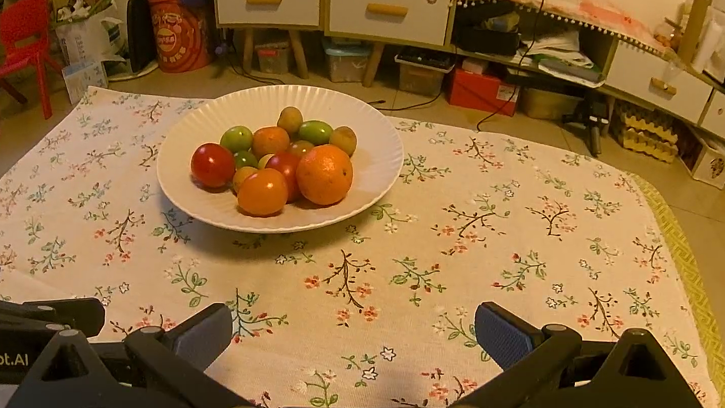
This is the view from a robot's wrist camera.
Suppose the orange at x=324, y=170 is centered in the frame; which way should the camera turn to center the red tomato-like fruit at x=211, y=163 instead, left or right? Return JSON.
Answer: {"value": "left"}
Which way would a fan aimed from the red tomato-like fruit at x=211, y=163 at the orange at x=324, y=170 push the air, right or left as seen by the camera? Return JSON.
Answer: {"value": "right"}
